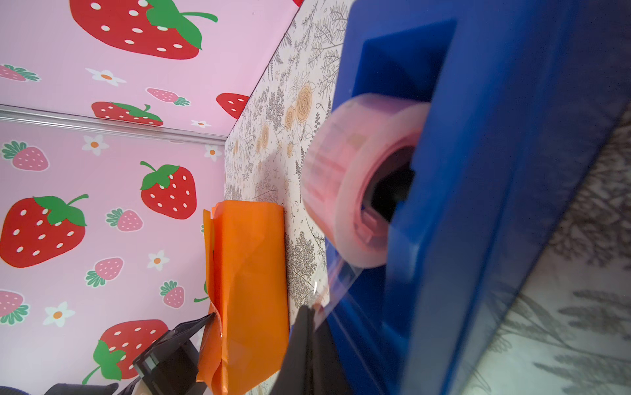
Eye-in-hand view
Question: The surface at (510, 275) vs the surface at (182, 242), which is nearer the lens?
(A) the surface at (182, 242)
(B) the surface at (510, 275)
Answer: (B) the surface at (510, 275)

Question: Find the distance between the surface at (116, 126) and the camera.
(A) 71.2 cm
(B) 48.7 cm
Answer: (A) 71.2 cm

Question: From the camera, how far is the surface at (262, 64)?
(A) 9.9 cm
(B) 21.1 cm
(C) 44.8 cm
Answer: (C) 44.8 cm

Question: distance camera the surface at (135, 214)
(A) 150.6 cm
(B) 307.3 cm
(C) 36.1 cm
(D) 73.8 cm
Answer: (D) 73.8 cm

